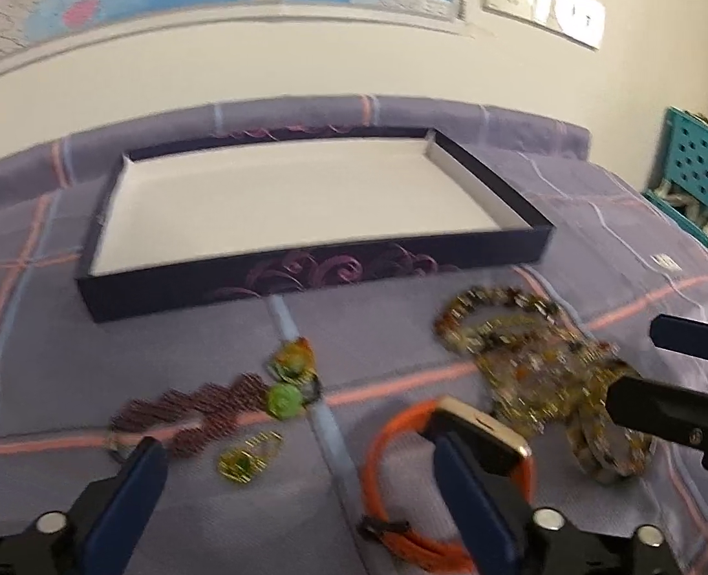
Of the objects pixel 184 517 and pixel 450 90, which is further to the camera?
pixel 450 90

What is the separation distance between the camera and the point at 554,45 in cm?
46.0

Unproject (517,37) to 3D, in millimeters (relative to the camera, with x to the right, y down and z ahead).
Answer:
(237, -349, 439)

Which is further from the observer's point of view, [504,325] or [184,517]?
[504,325]

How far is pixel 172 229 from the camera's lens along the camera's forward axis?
25.1 centimetres

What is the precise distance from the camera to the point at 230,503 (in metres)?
0.123

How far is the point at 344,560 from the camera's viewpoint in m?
0.113

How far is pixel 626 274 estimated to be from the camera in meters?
0.280

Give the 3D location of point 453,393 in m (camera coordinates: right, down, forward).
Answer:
(0.047, 0.047, 0.174)

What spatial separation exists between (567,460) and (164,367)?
192 millimetres

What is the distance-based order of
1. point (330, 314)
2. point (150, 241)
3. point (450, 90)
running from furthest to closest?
point (450, 90) → point (150, 241) → point (330, 314)

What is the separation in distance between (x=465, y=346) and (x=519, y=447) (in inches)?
2.74

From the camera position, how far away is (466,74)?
0.455 m

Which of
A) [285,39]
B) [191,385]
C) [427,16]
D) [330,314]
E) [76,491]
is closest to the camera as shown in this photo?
[76,491]

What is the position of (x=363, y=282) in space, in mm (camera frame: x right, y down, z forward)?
(5, -3, 228)

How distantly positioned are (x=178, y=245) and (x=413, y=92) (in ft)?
1.159

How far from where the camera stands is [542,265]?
268 mm

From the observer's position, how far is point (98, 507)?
6.2 centimetres

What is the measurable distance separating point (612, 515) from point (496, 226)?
0.225 m

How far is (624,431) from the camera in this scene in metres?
0.162

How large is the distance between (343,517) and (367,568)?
2.1cm

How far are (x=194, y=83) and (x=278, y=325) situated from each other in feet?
1.008

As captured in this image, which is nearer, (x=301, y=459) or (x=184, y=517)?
(x=184, y=517)
